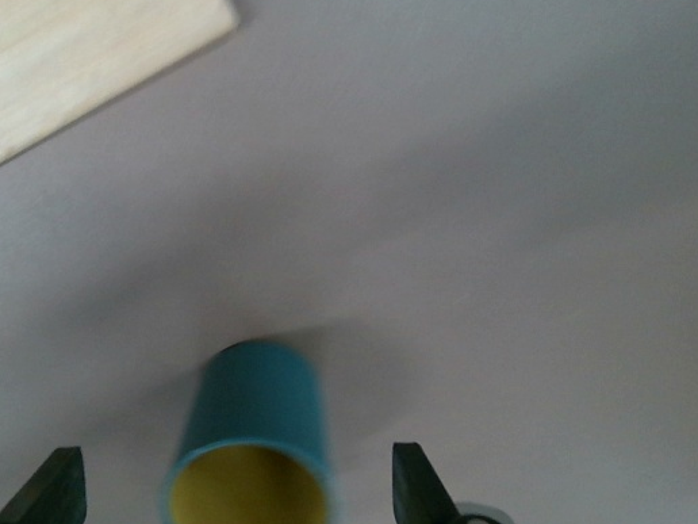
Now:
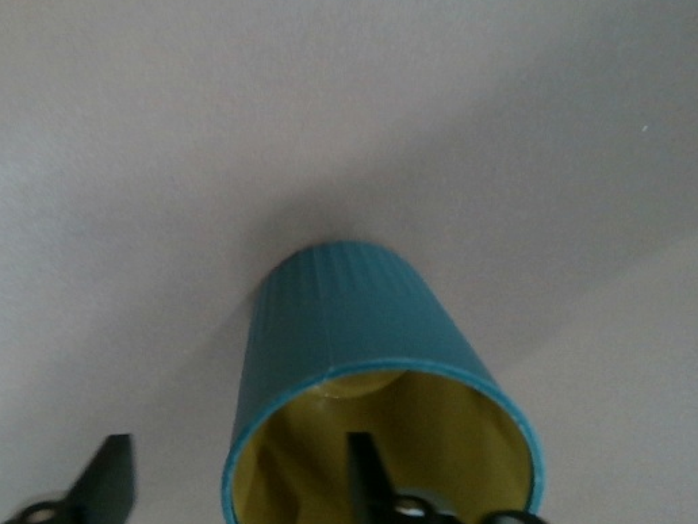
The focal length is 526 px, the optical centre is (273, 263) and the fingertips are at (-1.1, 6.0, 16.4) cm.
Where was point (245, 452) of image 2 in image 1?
[178, 475]
